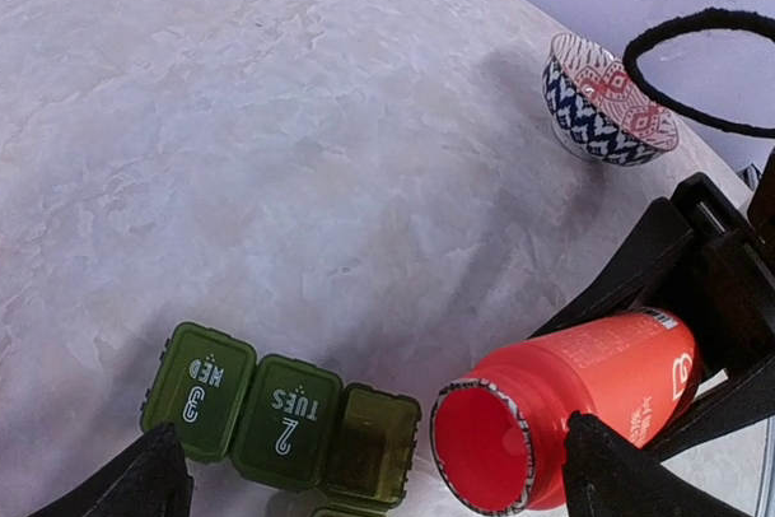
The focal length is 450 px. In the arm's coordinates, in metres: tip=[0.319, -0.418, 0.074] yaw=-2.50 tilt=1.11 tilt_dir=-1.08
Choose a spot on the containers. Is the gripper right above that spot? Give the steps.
Containers: pixel (279, 410)
Going straight down, the gripper lands at: (336, 466)
Error right in the picture ≈ -0.019 m
Error up in the picture ≈ 0.017 m
Picture right, in the arm's axes = (cos(yaw), sin(yaw)) = (cos(-2.50), sin(-2.50)) = (-0.801, -0.598)
Picture up, in the arm's axes = (-sin(yaw), cos(yaw)) = (0.598, -0.801)
Move = error right * picture right + error up * picture up = -0.019 * (-0.801, -0.598) + 0.017 * (0.598, -0.801) = (0.025, -0.002) m
Target = tip + move = (0.319, -0.418) + (0.025, -0.002) = (0.344, -0.420) m
Distance to move = sqrt(0.025^2 + (-0.002)^2) = 0.025 m
Lined up (within 0.02 m)? 0.025 >= 0.02, so no
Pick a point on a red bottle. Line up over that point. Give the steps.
Red bottle: pixel (559, 410)
Going straight down, the gripper lands at: (336, 466)
Error right in the picture ≈ 0.044 m
Error up in the picture ≈ 0.006 m
Picture right, in the arm's axes = (cos(yaw), sin(yaw)) = (cos(-2.50), sin(-2.50)) = (-0.801, -0.598)
Picture up, in the arm's axes = (-sin(yaw), cos(yaw)) = (0.598, -0.801)
Move = error right * picture right + error up * picture up = 0.044 * (-0.801, -0.598) + 0.006 * (0.598, -0.801) = (-0.032, -0.031) m
Target = tip + move = (0.319, -0.418) + (-0.032, -0.031) = (0.287, -0.449) m
Distance to move = sqrt((-0.032)^2 + (-0.031)^2) = 0.045 m
Already lined up (within 0.02 m)? 0.045 >= 0.02, so no
